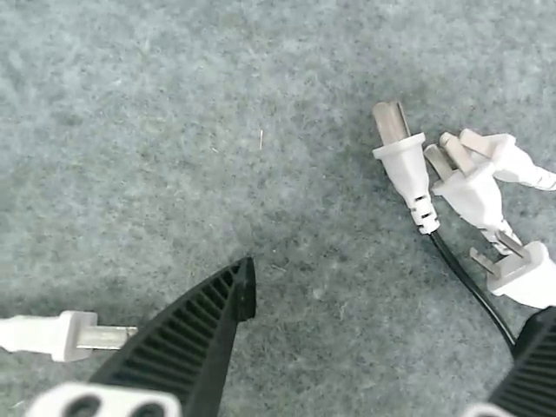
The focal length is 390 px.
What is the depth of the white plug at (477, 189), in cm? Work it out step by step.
True size: about 2.1 cm
Edges: (457, 212), (493, 172)
Size in pixels = sqrt((493 - 457)^2 + (212 - 172)^2) = 54 px
Depth = focal length * true size / size in pixels = 390 * 2.1 / 54 = 15.2 cm
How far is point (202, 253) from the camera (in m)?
0.148
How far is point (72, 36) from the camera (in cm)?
15.9
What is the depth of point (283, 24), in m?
0.173
